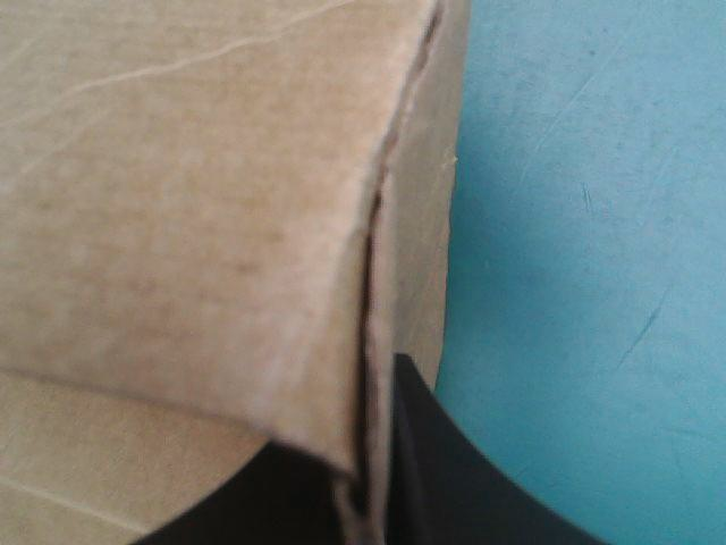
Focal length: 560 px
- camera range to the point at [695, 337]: 217 mm
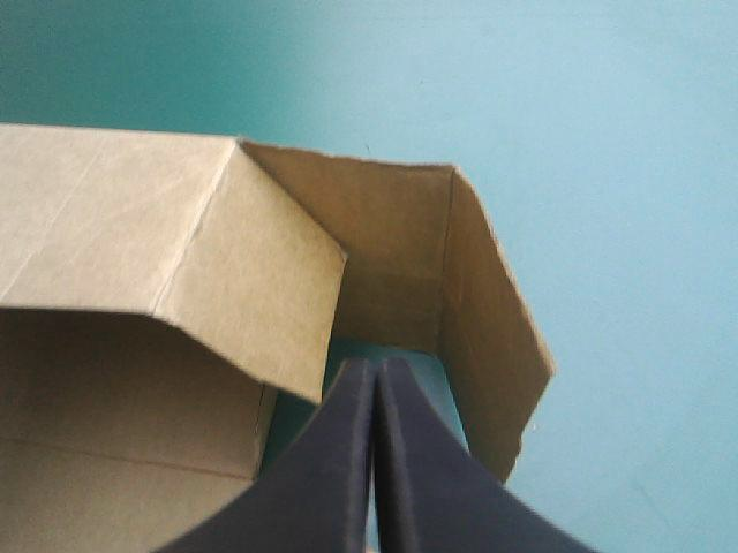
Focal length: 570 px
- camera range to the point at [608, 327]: 398 mm
